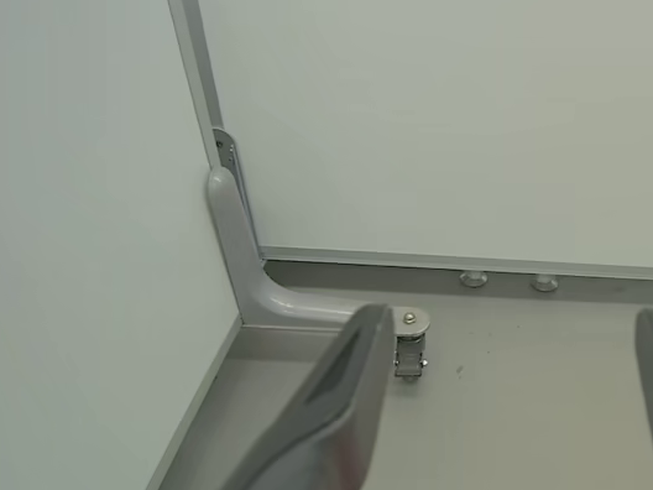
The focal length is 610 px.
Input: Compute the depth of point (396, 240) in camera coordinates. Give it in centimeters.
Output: 76.7 centimetres
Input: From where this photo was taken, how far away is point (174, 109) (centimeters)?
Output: 56.2 centimetres
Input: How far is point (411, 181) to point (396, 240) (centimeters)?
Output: 8.7 centimetres
